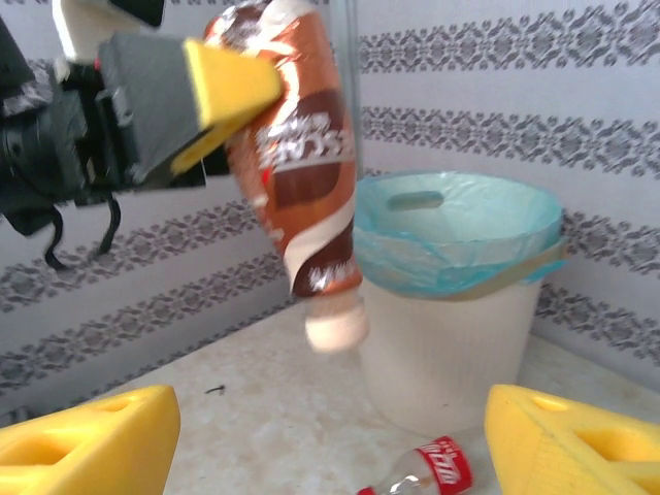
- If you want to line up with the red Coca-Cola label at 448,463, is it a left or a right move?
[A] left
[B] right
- [B]
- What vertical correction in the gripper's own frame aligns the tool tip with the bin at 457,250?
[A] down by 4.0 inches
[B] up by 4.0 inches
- [A]
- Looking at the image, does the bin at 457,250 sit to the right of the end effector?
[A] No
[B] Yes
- [B]
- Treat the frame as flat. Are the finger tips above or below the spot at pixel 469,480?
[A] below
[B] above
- [B]
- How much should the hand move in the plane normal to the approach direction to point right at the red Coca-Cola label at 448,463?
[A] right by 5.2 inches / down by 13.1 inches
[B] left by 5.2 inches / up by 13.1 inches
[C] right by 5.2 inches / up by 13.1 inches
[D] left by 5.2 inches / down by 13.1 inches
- [A]
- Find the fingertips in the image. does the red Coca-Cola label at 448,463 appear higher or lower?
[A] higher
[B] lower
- [B]
